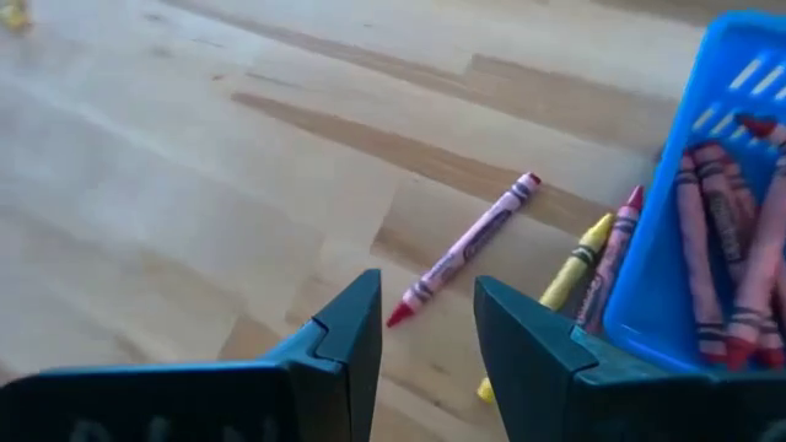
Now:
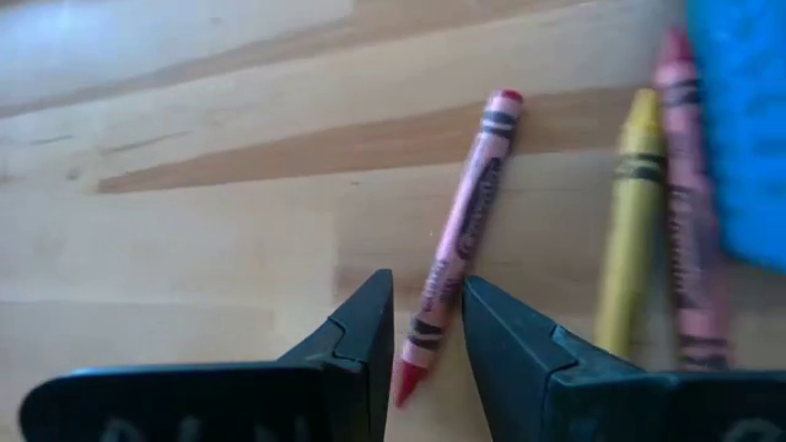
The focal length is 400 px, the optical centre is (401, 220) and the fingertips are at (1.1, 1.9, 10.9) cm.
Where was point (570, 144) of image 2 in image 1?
[554, 222]
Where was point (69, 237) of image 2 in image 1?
[195, 119]
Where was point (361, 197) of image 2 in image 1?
[415, 190]
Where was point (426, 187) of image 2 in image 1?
[459, 205]
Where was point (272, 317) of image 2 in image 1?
[321, 240]
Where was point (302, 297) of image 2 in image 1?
[349, 236]
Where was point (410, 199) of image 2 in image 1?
[447, 208]
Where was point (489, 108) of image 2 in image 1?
[519, 180]
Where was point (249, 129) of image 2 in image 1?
[362, 112]
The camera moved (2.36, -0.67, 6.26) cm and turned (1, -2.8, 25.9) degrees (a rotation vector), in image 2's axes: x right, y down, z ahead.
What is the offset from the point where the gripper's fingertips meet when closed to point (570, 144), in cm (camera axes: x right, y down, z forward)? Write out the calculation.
Same point in image 1: (554, 222)
Lens distortion: small
With the camera's turn undone = (554, 222) rotated by (-1, 2.8, -25.9) degrees = (563, 156)
Parallax in y = 156 - 144 = 12 px
Pixels from centre = 156 - 220 = -64 px
Depth = (focal length * move down - pixels from centre * move ahead) / parallax = (400 * (-0.67) - (-64) * 6.26) / 12 = (-268 - (-400.64)) / 12 = 132.64 / 12 = 11.1 cm
Right of the camera = (x - centre x) * depth / focal length = (570 - 401) * 11.1 / 400 = 4.7 cm
Down from the camera = (y - centre y) * depth / focal length = (144 - 220) * 11.1 / 400 = -2.1 cm
From the fingertips = (right, down, depth) - fingertips = (4.7, -2.1, 11.1) - (1.1, 1.9, 10.9) = (3.6, -4.0, 0.2) cm
Between the fingers? no
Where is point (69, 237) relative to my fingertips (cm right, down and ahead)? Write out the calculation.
Same point in image 1: (195, 119)
Lens distortion: small
With the camera's turn undone = (195, 119) rotated by (-1, 2.8, -25.9) degrees = (198, 222)
Parallax in x = 198 - 69 = 129 px
Pixels from centre = 198 - 401 = -203 px
Depth = (focal length * move right - pixels from centre * move ahead) / parallax = (400 * 2.36 - (-203) * 6.26) / 129 = (944 - (-1270.78)) / 129 = 2214.78 / 129 = 17.2 cm
Right of the camera ~ -14.5 cm
Down from the camera ~ 0.8 cm
From the fingertips = (right, down, depth) - fingertips = (-14.5, 0.8, 17.2) - (1.1, 1.9, 10.9) = (-15.6, -1.1, 6.3) cm
Between the fingers? no
